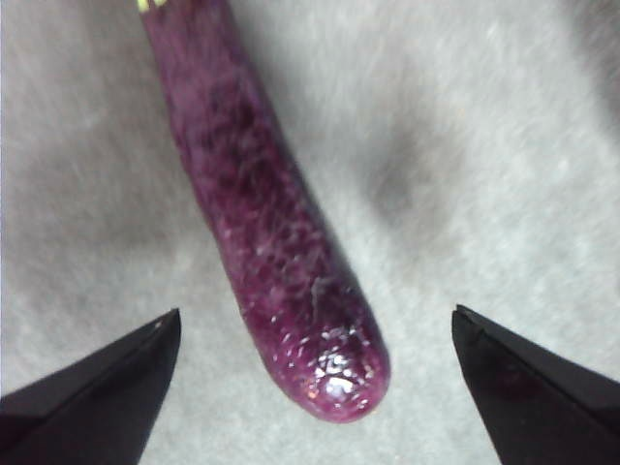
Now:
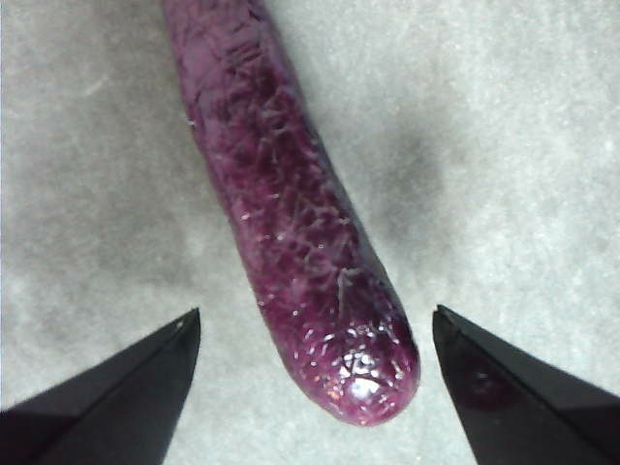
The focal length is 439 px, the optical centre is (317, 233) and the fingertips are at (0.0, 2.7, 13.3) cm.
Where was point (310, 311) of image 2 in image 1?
[287, 317]
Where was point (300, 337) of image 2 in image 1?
[279, 341]
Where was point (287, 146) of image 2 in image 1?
[264, 171]
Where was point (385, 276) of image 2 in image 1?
[355, 284]
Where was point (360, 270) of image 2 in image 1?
[332, 279]
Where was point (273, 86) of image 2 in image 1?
[251, 119]
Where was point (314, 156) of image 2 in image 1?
[289, 179]
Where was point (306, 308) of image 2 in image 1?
[284, 314]
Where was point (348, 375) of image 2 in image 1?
[322, 375]
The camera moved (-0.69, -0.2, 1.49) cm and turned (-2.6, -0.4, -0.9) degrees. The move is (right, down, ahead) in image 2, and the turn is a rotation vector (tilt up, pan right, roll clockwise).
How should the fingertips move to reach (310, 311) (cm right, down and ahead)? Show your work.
Same point in image 1: (287, 317)
Lens distortion: small
Without the rotation = (287, 317) rotated by (2.6, 0.4, 0.9) degrees = (289, 296)
Shift in x = 289 - 310 = -21 px
Pixels from centre = 289 - 317 = -28 px
Depth = (focal length × move right - pixels from centre × move ahead) / shift = (439 × (-0.69) - (-28) × 1.49) / (-21) = (-302.91 - (-41.72)) / (-21) = -261.19 / (-21) = 12.4 cm
Right of the camera = (x - centre x) × depth / focal length = (310 - 317) × 12.4 / 439 = -0.2 cm
Down from the camera = (y - centre y) × depth / focal length = (311 - 233) × 12.4 / 439 = 2.2 cm
From the fingertips = (right, down, depth) - fingertips = (-0.2, 2.2, 12.4) - (0.0, 2.7, 13.3) = (-0.2, -0.5, -0.9) cm
Between the fingers? yes
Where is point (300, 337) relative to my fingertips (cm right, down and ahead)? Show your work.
Same point in image 1: (279, 341)
Lens distortion: small
Without the rotation = (279, 341) rotated by (2.6, 0.4, 0.9) degrees = (281, 319)
Shift in x = 281 - 300 = -19 px
Pixels from centre = 281 - 317 = -36 px
Depth = (focal length × move right - pixels from centre × move ahead) / shift = (439 × (-0.69) - (-36) × 1.49) / (-19) = (-302.91 - (-53.64)) / (-19) = -249.27 / (-19) = 13.1 cm
Right of the camera = (x - centre x) × depth / focal length = (300 - 317) × 13.1 / 439 = -0.5 cm
Down from the camera = (y - centre y) × depth / focal length = (337 - 233) × 13.1 / 439 = 3.1 cm
From the fingertips = (right, down, depth) - fingertips = (-0.5, 3.1, 13.1) - (0.0, 2.7, 13.3) = (-0.5, 0.4, -0.2) cm
Between the fingers? yes
